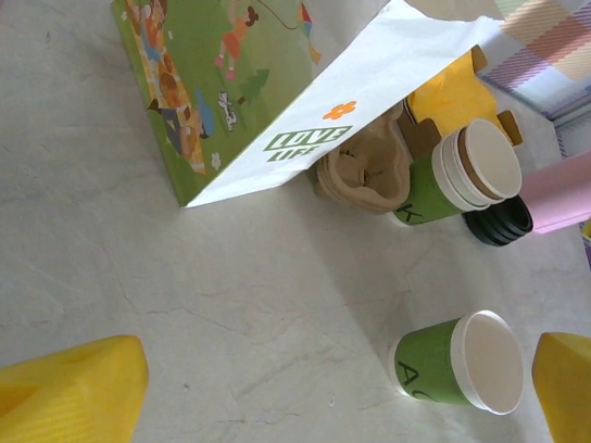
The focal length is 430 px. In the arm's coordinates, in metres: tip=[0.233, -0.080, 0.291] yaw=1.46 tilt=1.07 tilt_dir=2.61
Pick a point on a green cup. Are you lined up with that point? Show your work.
Green cup: at (465, 359)
Spot straight below the gripper: (98, 395)
Gap right in the image ≈ 0.255 m
Gap up in the image ≈ 0.027 m
Image right, in the arm's axes = (cos(yaw), sin(yaw)) = (cos(1.46), sin(1.46)) = (0.111, 0.994)
Image up, in the arm's axes = (-sin(yaw), cos(yaw)) = (-0.994, 0.111)
Move = gap right × image right + gap up × image up = 0.255 × (0.111, 0.994) + 0.027 × (-0.994, 0.111) = (0.001, 0.256) m
Target = tip + move = (0.233, -0.080) + (0.001, 0.256) = (0.234, 0.176) m
Distance to move = √(0.001² + 0.256²) = 0.256 m
Lined up (within 0.02 m)? 0.256 ≥ 0.02, so no
